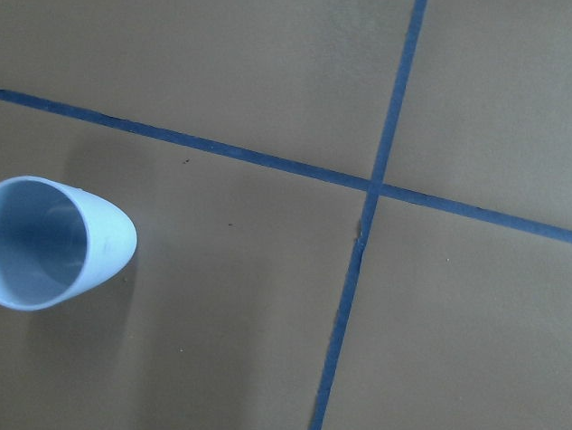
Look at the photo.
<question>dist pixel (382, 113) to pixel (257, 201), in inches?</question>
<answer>Roughly 5.1 in in a straight line.</answer>
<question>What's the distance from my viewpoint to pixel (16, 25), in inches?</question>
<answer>About 14.2 in from the camera.</answer>
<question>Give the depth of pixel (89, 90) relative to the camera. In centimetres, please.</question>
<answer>That's 35.8 cm.</answer>
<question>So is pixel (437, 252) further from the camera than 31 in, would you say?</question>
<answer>no</answer>
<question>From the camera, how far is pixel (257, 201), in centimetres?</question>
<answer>Roughly 35.1 cm.</answer>
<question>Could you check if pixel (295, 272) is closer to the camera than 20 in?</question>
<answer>yes</answer>
